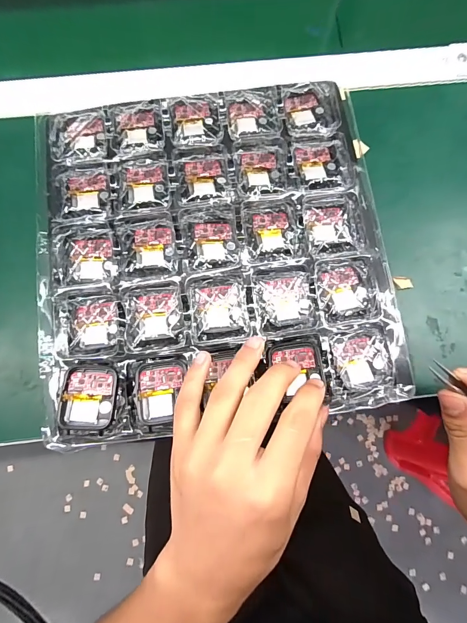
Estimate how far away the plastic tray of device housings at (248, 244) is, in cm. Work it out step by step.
Opposite edges: (38, 285), (394, 285)
Real size: about 28.6 cm
Size in pixels = 394 - 38 = 356 px
Focal length: about 330 px
Distance from the camera = focal length * real size / size in pixels = 330 * 28.6 / 356 = 26.5 cm
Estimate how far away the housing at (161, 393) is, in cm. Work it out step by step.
Opposite edges: (161, 364), (161, 423)
Real size: about 4.2 cm
Size in pixels = 423 - 364 = 59 px
Distance from the camera = focal length * real size / size in pixels = 330 * 4.2 / 59 = 23.5 cm
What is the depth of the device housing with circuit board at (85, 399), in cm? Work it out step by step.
Opposite edges: (90, 368), (90, 430)
Real size: about 4.3 cm
Size in pixels = 430 - 368 = 62 px
Distance from the camera = focal length * real size / size in pixels = 330 * 4.3 / 62 = 22.9 cm
